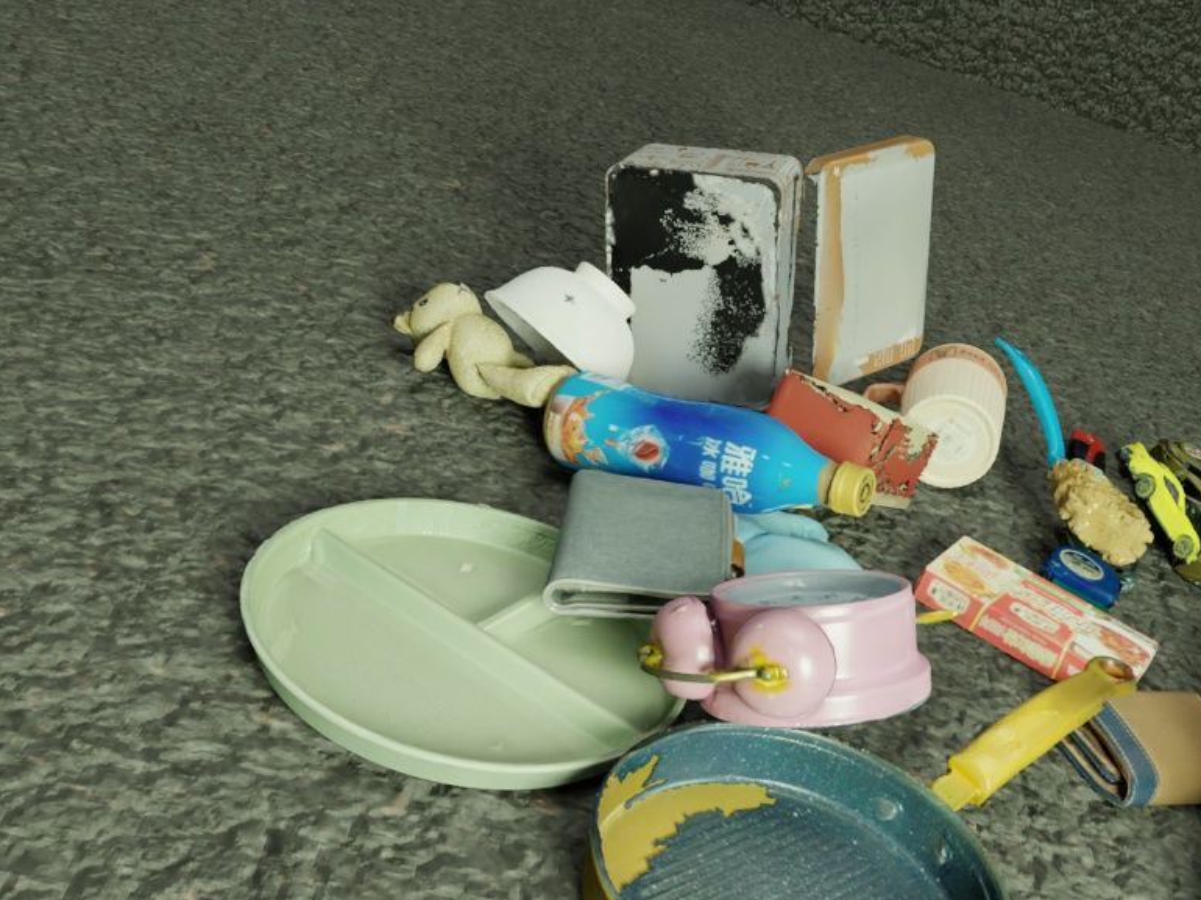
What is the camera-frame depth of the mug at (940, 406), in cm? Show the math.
Opposite edges: (918, 357), (987, 472)
Physical size parallel to the image plane ≈ 10.6 cm
Size in pixels = √((987 - 918)² + (472 - 357)²) = 134 px
Focal length ≈ 1430 px
Depth = focal length × physical size / size in pixels = 1430 × 10.6 / 134 = 113.1 cm
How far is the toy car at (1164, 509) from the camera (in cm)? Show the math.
Opposite edges: (1128, 444), (1197, 559)
Physical size parallel to the image plane ≈ 10.1 cm
Size in pixels = √((1197 - 1128)² + (559 - 444)²) = 134 px
Depth = focal length × physical size / size in pixels = 1430 × 10.1 / 134 = 107.8 cm
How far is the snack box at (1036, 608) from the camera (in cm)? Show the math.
Opposite edges: (933, 559), (1141, 676)
Physical size parallel to the image plane ≈ 15.8 cm
Size in pixels = √((1141 - 933)² + (676 - 559)²) = 239 px
Depth = focal length × physical size / size in pixels = 1430 × 15.8 / 239 = 94.5 cm
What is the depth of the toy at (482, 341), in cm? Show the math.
Opposite edges: (412, 304), (542, 406)
Physical size parallel to the image plane ≈ 11.3 cm
Size in pixels = √((542 - 412)² + (406 - 304)²) = 165 px
Depth = focal length × physical size / size in pixels = 1430 × 11.3 / 165 = 97.9 cm
